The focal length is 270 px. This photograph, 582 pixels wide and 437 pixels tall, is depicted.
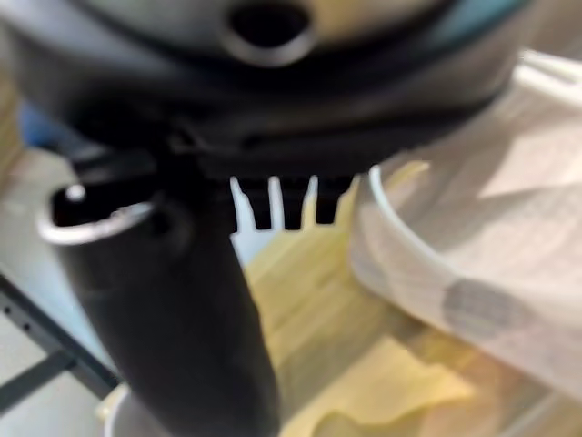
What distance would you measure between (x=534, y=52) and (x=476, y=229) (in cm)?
11.3

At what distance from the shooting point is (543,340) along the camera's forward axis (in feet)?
0.26

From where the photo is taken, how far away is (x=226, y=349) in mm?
85

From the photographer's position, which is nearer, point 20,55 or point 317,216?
point 20,55

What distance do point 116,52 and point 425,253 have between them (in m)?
0.12

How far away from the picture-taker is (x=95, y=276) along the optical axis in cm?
6.1

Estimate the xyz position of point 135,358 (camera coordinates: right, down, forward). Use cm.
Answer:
(-4.2, 3.5, 7.3)

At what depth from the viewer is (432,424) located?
0.11 metres

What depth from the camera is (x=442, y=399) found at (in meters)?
0.11

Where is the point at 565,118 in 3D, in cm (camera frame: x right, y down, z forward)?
(12.2, -4.9, 12.0)

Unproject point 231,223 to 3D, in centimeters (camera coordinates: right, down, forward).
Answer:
(-1.8, -0.2, 8.3)

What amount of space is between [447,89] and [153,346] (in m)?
0.09

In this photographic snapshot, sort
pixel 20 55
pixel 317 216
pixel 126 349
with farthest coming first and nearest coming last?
pixel 317 216
pixel 126 349
pixel 20 55

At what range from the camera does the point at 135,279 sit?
6.3 cm

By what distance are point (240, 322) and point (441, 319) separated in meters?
0.08

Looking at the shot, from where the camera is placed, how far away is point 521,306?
85mm

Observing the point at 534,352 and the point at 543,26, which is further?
the point at 543,26

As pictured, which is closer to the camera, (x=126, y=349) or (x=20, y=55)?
(x=20, y=55)

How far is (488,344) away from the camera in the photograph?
0.09 metres

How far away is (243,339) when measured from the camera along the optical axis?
0.09 m

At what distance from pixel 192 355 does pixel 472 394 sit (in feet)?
0.35

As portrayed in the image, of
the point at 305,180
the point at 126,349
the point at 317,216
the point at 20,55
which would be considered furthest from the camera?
the point at 317,216

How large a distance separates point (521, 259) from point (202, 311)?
113 millimetres
